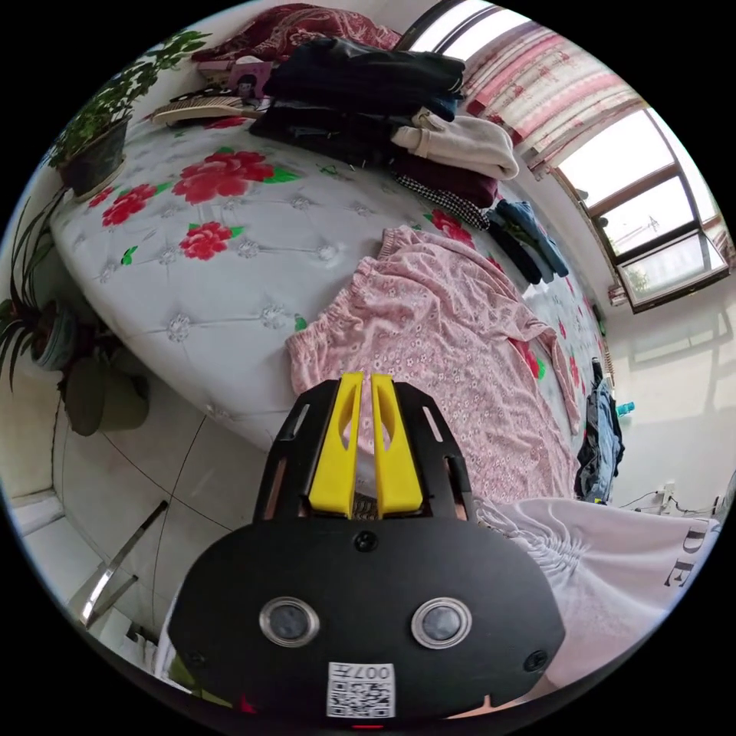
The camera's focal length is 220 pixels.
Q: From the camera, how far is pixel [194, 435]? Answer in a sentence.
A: Pixel [194, 435] has a depth from the camera of 80.7 cm.
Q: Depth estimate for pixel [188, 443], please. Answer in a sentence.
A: From the lens, pixel [188, 443] is about 78.6 cm away.
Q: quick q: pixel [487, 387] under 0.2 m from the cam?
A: No
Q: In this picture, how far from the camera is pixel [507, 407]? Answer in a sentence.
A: Pixel [507, 407] sits 35.9 cm from the camera.
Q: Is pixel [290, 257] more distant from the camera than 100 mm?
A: Yes
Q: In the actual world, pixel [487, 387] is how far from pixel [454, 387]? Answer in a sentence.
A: Measured point to point, pixel [487, 387] and pixel [454, 387] are 7.4 cm apart.
